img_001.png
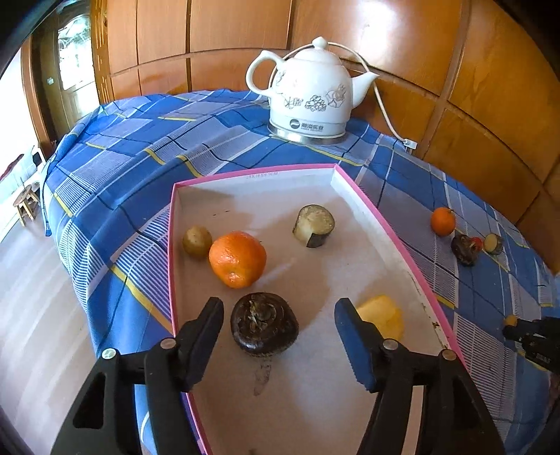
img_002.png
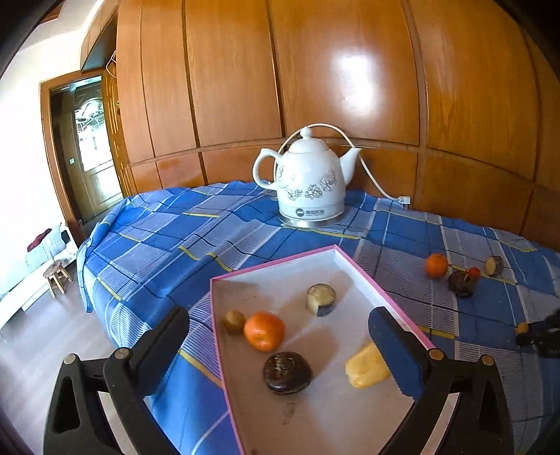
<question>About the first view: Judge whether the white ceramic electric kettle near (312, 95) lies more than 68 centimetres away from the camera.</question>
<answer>Nope.</answer>
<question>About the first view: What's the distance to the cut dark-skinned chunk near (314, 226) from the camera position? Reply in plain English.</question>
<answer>Looks like 18.3 centimetres.</answer>
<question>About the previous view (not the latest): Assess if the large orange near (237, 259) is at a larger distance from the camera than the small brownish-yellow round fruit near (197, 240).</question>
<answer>Nope.</answer>
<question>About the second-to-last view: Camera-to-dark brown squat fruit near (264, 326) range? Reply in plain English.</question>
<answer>The dark brown squat fruit near (264, 326) sits about 12.5 centimetres away.</answer>
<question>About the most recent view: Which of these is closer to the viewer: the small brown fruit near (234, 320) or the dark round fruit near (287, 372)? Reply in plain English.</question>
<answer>The dark round fruit is nearer.</answer>
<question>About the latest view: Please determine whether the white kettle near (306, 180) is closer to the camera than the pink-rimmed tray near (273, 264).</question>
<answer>Nope.</answer>
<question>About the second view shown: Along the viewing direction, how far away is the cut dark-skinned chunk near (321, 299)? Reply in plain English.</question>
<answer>Roughly 23.7 centimetres from the viewpoint.</answer>
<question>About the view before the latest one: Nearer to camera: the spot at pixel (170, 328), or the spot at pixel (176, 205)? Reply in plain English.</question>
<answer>The spot at pixel (170, 328) is nearer.</answer>
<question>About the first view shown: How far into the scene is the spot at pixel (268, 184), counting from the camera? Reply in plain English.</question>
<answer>Estimated at 23.3 centimetres.</answer>
